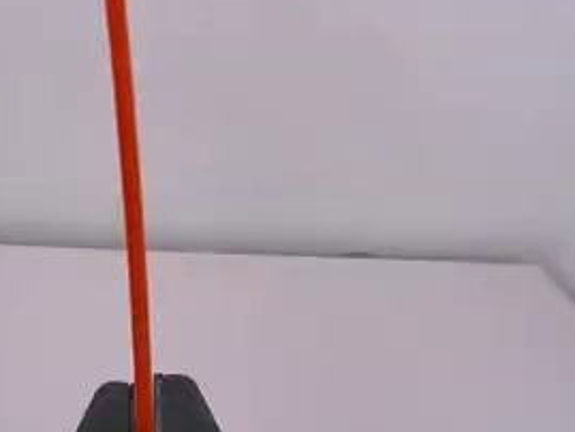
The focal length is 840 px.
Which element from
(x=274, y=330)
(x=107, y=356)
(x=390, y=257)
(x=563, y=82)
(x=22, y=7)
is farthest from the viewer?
(x=390, y=257)

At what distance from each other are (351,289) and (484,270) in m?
0.19

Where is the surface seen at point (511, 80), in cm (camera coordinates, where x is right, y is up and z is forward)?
(19.0, 11.8, 75.0)

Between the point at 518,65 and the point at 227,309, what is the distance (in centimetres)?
32.4

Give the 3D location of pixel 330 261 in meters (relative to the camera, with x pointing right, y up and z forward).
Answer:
(0.035, -0.039, 0.768)

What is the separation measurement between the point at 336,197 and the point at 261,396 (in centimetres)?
21.6

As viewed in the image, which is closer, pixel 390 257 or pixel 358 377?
pixel 358 377

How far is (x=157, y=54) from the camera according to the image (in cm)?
56.7

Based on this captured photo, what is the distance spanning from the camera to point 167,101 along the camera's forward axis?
1.959 ft

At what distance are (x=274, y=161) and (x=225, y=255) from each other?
0.295ft

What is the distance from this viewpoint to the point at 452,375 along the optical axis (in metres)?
0.72

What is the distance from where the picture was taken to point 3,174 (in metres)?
0.57

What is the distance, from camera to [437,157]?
0.77m

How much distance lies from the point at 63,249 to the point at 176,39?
18.1 cm

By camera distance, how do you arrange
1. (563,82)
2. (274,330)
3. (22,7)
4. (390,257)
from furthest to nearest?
1. (390,257)
2. (563,82)
3. (274,330)
4. (22,7)

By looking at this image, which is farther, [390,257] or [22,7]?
[390,257]

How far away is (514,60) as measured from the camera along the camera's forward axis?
73.5 centimetres

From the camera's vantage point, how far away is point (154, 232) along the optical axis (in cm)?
67.9

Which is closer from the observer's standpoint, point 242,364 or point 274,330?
point 242,364

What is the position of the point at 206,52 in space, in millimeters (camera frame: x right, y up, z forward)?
(-57, 115, 585)

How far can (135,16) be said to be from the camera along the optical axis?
0.54 m

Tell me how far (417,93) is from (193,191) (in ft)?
0.66

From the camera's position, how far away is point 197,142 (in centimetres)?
63.6
